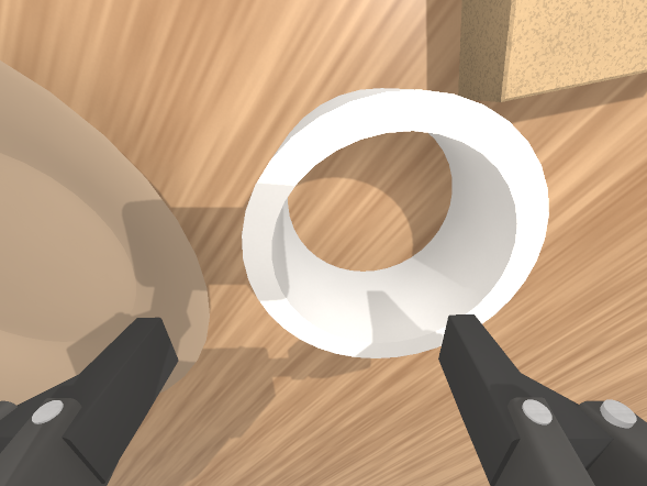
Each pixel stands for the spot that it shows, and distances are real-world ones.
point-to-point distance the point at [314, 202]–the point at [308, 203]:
3 mm.
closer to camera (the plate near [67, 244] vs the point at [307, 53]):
The point at [307, 53].
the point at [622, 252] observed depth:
144 mm.
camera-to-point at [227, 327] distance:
168 mm.
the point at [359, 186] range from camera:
126 mm.
